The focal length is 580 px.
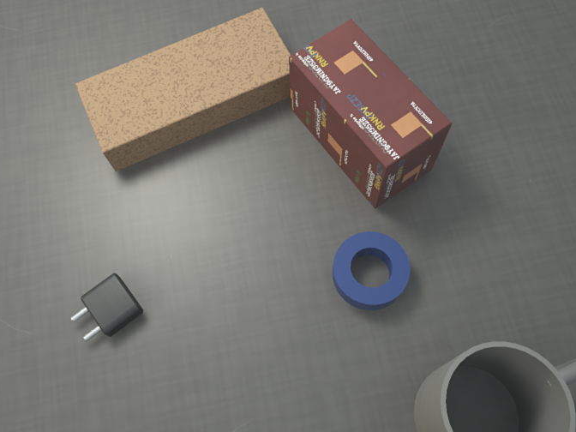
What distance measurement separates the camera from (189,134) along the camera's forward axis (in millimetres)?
508

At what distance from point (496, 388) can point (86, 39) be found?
1.563ft

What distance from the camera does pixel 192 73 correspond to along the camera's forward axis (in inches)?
19.69

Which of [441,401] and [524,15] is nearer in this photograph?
[441,401]

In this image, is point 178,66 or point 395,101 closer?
point 395,101

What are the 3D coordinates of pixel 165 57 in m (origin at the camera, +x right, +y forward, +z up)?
(-0.107, 0.507, 0.139)

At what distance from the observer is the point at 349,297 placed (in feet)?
1.452

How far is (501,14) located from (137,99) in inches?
13.73

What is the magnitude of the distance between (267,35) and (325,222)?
0.173 m

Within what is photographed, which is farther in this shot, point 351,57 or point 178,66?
point 178,66

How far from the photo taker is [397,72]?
44.4 centimetres

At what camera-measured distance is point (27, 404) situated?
1.433 feet

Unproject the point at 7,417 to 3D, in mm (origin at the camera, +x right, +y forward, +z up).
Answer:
(-211, 434, -151)

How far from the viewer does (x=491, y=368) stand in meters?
0.416

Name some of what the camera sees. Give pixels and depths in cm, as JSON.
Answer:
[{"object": "charger", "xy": [109, 306], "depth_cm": 44.5}, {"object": "box", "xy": [365, 112], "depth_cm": 43.2}]

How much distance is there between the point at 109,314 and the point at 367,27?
0.349 metres

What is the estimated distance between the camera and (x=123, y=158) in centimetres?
49.4

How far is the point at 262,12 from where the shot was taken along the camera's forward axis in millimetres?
522
